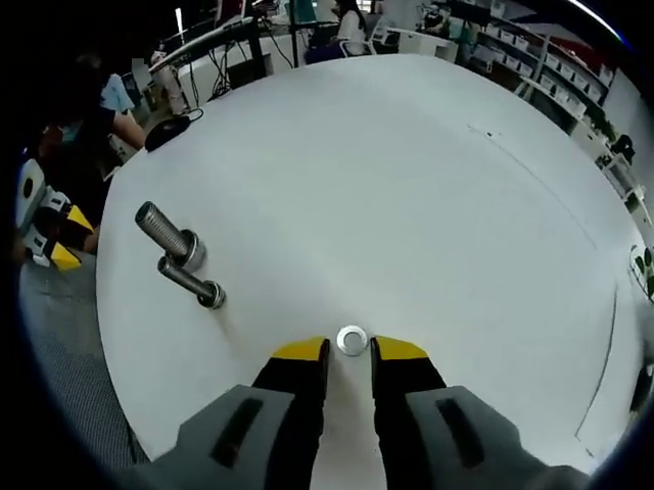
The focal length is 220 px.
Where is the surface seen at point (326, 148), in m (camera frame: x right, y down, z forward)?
(-0.014, -0.101, 0.215)

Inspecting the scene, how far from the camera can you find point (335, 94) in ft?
0.980

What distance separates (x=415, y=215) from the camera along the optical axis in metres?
0.168

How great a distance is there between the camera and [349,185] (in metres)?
0.186

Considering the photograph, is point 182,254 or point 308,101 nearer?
point 182,254

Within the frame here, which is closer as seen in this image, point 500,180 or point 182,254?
point 182,254

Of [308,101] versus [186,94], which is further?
[186,94]

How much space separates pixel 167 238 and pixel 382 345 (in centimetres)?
15.3

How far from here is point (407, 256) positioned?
0.150 meters

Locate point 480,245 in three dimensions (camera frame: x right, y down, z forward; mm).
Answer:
(118, 2, 152)

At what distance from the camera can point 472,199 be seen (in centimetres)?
17.7

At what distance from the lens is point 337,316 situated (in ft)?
0.427

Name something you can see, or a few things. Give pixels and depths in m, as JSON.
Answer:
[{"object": "white worktop", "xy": [409, 184], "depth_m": 0.186}]

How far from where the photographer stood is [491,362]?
4.17 inches

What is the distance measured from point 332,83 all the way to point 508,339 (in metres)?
0.463

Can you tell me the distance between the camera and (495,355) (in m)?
0.108

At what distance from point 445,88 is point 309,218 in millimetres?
451

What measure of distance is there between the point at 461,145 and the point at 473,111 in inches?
6.54
